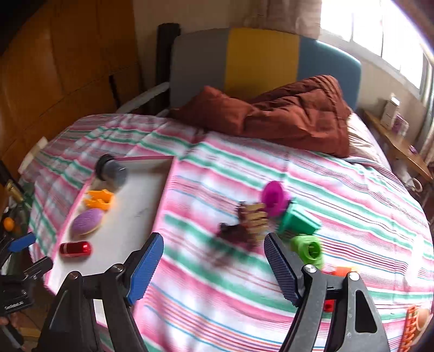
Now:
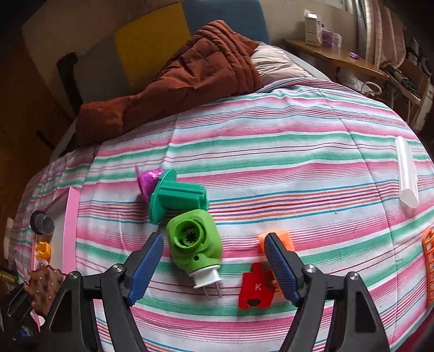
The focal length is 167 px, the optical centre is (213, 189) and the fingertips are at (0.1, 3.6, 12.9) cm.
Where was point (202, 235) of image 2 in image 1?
[321, 254]
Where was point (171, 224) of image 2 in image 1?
[301, 239]
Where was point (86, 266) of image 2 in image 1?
[180, 245]
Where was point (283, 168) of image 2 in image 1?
[353, 228]
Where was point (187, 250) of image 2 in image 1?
[310, 261]
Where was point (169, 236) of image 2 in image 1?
[296, 247]
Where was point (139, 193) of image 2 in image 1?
[257, 201]
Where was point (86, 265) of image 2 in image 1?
[181, 244]
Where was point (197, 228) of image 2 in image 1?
[317, 249]
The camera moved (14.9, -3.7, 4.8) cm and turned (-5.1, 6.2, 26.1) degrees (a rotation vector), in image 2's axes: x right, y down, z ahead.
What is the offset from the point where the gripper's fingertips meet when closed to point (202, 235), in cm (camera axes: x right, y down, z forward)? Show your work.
Same point in image 1: (321, 254)
Lens distortion: too large to triangulate
Estimated depth ~ 14.1 cm
Right of the camera = (x - centre x) * depth / focal length = (202 - 213) * 14.1 / 167 = -0.9 cm
Down from the camera = (y - centre y) * depth / focal length = (235 - 189) * 14.1 / 167 = 3.9 cm
Offset = (right, down, depth) - fingertips = (-0.9, 3.9, 14.1) - (0.1, 3.6, 12.9) = (-1.0, 0.3, 1.2) cm
Between the fingers? maybe
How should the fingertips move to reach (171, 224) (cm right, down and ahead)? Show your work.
Same point in image 1: (301, 239)
Lens distortion: too large to triangulate
Estimated depth ~ 15.7 cm
Right of the camera ~ -4.1 cm
Down from the camera ~ 3.4 cm
Offset = (right, down, depth) - fingertips = (-4.1, 3.4, 15.7) - (0.1, 3.6, 12.9) = (-4.2, -0.2, 2.8) cm
Between the fingers? no
